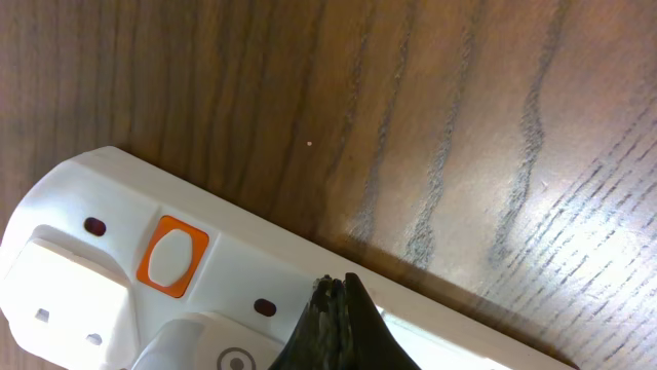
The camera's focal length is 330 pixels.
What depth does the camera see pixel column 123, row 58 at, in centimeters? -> 10.0 cm
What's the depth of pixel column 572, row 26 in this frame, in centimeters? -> 7.9 cm
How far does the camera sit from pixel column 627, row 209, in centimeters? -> 9.4 cm
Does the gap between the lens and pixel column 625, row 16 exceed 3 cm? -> yes
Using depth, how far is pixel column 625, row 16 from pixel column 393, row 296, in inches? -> 3.7 in
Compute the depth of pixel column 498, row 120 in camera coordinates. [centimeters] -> 9.1 cm
